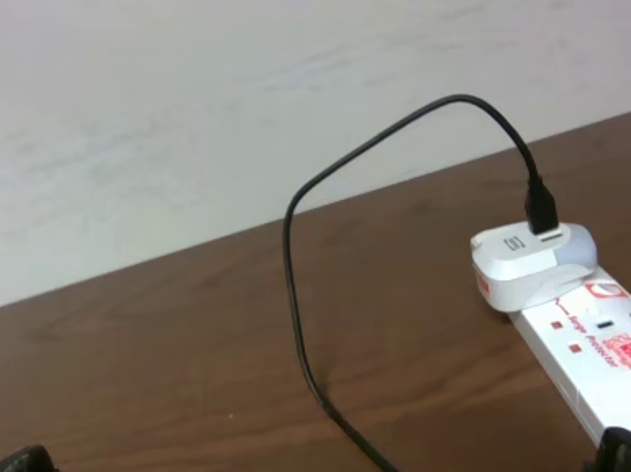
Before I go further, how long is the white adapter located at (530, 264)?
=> approx. 7.1 cm
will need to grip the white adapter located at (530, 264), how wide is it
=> approx. 4.8 cm
